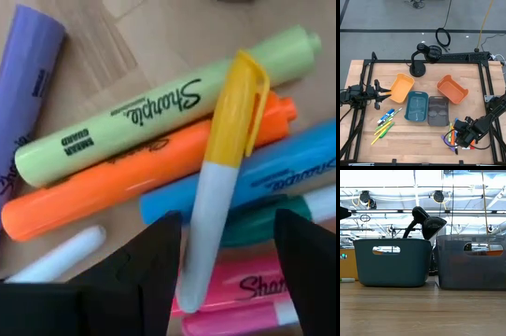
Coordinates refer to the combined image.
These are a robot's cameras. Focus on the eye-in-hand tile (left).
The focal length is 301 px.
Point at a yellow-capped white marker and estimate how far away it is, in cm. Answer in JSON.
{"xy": [218, 173], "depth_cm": 9.4}
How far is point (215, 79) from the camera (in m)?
0.106
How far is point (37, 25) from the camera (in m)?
0.113
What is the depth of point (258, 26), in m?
0.118
